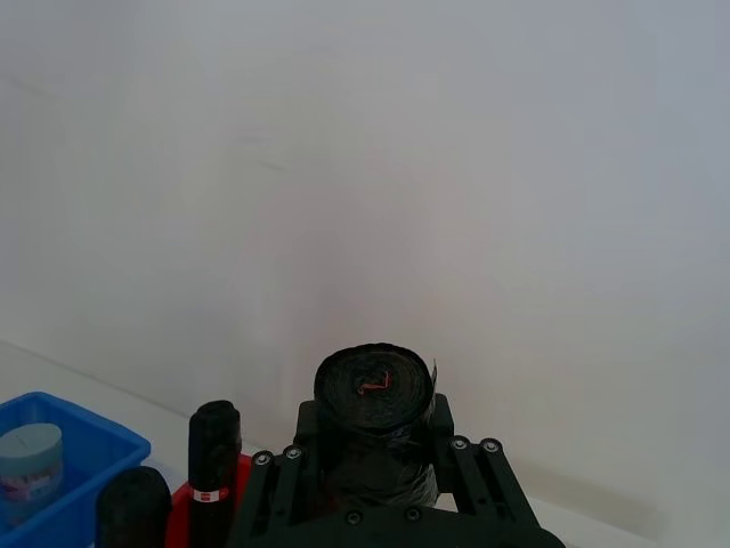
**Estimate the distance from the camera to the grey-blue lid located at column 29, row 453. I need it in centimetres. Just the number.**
39.2

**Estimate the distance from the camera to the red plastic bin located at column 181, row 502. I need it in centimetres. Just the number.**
38.5

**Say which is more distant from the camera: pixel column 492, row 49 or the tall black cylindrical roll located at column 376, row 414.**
pixel column 492, row 49

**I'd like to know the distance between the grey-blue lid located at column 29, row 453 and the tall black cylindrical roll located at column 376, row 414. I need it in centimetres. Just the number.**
40.8

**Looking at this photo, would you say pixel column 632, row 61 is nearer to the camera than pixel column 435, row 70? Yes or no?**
Yes.

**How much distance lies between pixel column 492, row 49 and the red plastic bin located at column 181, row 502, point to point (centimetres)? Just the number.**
47.0

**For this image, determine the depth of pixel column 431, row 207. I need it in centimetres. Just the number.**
42.4

